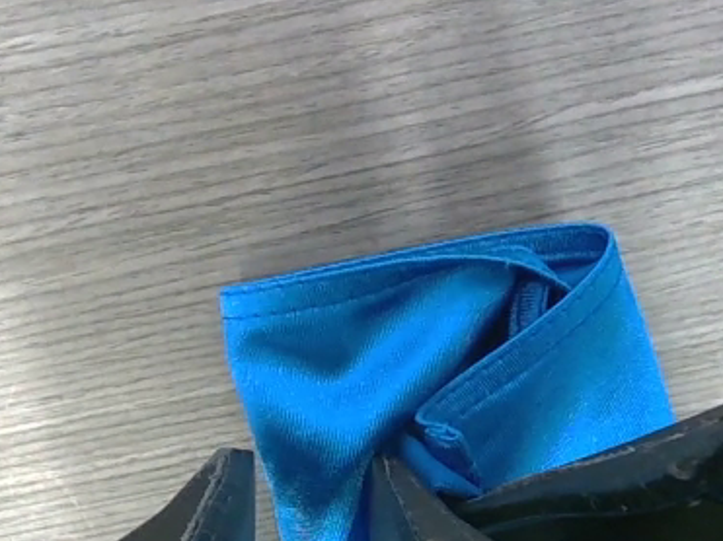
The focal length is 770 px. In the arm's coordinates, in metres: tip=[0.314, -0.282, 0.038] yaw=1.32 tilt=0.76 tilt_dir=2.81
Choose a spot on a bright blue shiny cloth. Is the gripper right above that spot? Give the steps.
Bright blue shiny cloth: pixel (488, 359)
Spot straight below the gripper: (310, 477)
Offset right in the image ≈ 0.033 m
Offset up in the image ≈ 0.024 m
Image right, in the arm's axes = (cos(yaw), sin(yaw)) = (cos(1.32), sin(1.32)) = (0.248, 0.969)
Image up, in the arm's axes = (-sin(yaw), cos(yaw)) = (-0.969, 0.248)
Move = offset right × image right + offset up × image up = 0.033 × (0.248, 0.969) + 0.024 × (-0.969, 0.248) = (-0.015, 0.038) m
New position = tip + move = (0.314, -0.282) + (-0.015, 0.038) = (0.299, -0.244) m
Length of the move = √((-0.015)² + 0.038²) = 0.041 m
Lined up (within 0.02 m)? 0.041 ≥ 0.02, so no
